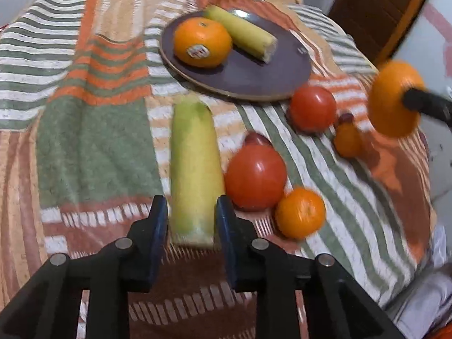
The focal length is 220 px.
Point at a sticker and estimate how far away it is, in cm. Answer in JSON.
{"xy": [198, 52], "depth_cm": 20.7}
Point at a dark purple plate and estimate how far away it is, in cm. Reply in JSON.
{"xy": [265, 76], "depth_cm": 24.0}
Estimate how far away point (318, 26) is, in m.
0.348
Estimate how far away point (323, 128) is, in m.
0.182
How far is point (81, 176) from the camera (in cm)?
15.3
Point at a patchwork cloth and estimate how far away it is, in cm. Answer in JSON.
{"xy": [78, 130], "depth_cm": 17.3}
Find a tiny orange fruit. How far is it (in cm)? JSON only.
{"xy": [349, 139], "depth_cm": 17.2}
